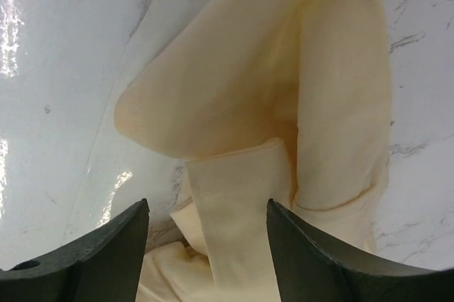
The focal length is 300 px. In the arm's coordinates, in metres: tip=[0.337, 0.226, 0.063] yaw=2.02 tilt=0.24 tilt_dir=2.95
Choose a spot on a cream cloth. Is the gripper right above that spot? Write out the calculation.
Cream cloth: pixel (241, 233)
Going straight down, the gripper lands at: (206, 207)
Offset right in the picture ≈ 0.016 m
Offset up in the picture ≈ -0.009 m
Picture right, in the arm's axes = (cos(yaw), sin(yaw)) = (cos(2.02), sin(2.02)) = (-0.434, 0.901)
Picture up, in the arm's axes = (-sin(yaw), cos(yaw)) = (-0.901, -0.434)
Move = offset right * picture right + offset up * picture up = 0.016 * (-0.434, 0.901) + (-0.009) * (-0.901, -0.434) = (0.001, 0.018) m
New position = tip + move = (0.337, 0.226) + (0.001, 0.018) = (0.338, 0.244) m
Length of the move = sqrt(0.001^2 + 0.018^2) = 0.018 m
Lined up (within 0.02 m)? 0.018 < 0.02, so yes
